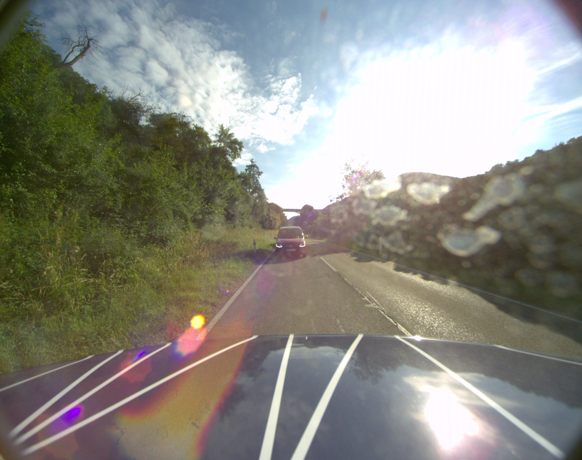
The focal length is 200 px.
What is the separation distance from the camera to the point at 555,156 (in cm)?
606

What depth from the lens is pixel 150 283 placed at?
497 centimetres

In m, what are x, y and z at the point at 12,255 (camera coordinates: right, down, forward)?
(-4.78, 0.39, 3.49)

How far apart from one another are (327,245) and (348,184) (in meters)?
12.7

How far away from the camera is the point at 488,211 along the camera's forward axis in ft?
26.5

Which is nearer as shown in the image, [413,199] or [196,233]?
[196,233]

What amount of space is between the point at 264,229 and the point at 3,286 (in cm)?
3846

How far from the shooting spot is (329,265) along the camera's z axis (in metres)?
9.25

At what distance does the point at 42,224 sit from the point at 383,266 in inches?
436

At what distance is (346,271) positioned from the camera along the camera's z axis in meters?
7.87

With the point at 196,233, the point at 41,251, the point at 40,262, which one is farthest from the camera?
the point at 196,233

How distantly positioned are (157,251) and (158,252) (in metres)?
0.20

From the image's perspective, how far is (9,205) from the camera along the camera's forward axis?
4743 mm

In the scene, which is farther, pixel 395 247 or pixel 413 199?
pixel 395 247

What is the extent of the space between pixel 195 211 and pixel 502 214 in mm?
15427

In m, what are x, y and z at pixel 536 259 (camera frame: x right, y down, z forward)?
(8.33, 0.92, 6.96)

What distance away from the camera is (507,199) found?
24.5ft

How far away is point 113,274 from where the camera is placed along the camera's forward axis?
4.33 m

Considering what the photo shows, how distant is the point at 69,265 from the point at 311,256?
33.4 feet

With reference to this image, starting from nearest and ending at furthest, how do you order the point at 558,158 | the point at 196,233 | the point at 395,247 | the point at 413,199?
the point at 558,158 → the point at 196,233 → the point at 413,199 → the point at 395,247

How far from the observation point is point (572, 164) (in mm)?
5630

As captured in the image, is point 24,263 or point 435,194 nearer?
point 24,263

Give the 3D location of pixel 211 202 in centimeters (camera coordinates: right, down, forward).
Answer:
(-633, -229, 1597)
